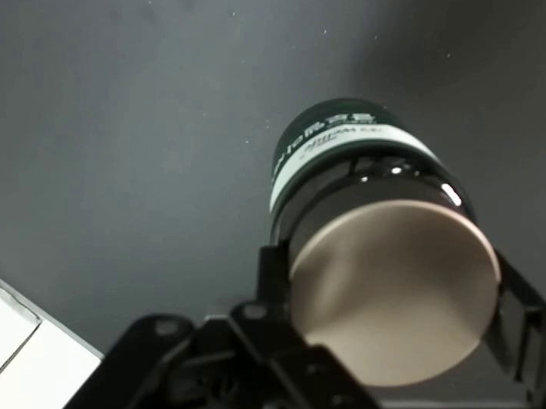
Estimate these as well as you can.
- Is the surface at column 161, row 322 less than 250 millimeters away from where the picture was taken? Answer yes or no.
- Yes
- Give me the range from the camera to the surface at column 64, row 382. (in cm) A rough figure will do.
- About 53 centimeters
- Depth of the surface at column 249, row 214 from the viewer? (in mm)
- About 449 millimeters
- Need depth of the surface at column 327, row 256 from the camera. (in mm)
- About 143 millimeters
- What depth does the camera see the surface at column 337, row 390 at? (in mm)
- About 90 millimeters
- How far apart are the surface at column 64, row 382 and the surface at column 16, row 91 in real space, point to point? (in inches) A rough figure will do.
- About 11 inches
